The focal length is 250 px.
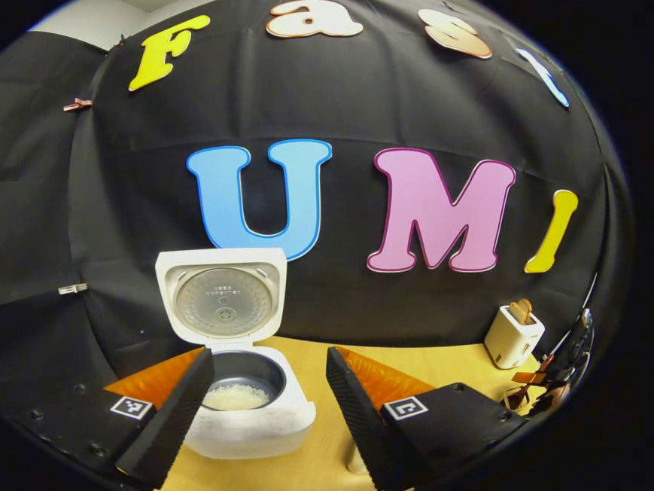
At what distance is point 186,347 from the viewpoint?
0.755 meters

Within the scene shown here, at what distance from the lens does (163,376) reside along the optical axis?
8.7 centimetres

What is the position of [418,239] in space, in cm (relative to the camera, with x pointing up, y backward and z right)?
(1.5, -51.5, 20.6)

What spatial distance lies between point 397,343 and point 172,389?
0.732m

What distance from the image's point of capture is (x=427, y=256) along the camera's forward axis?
53.3 cm

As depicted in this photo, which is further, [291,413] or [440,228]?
[440,228]

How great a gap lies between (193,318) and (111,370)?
609mm

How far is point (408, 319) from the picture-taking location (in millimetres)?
635

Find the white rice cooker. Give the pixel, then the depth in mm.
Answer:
(249, 418), 245 mm

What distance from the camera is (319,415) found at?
444 mm

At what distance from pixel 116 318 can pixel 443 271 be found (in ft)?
3.363

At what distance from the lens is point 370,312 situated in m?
0.627

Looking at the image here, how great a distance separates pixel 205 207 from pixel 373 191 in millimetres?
388

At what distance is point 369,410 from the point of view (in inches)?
3.04

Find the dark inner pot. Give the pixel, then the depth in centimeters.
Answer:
(241, 376), 46.7 centimeters

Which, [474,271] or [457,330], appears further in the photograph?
[457,330]

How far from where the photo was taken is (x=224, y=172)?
1.563ft

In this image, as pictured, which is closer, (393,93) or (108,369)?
(393,93)

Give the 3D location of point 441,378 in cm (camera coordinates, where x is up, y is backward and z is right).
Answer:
(-44.3, -57.0, 37.7)
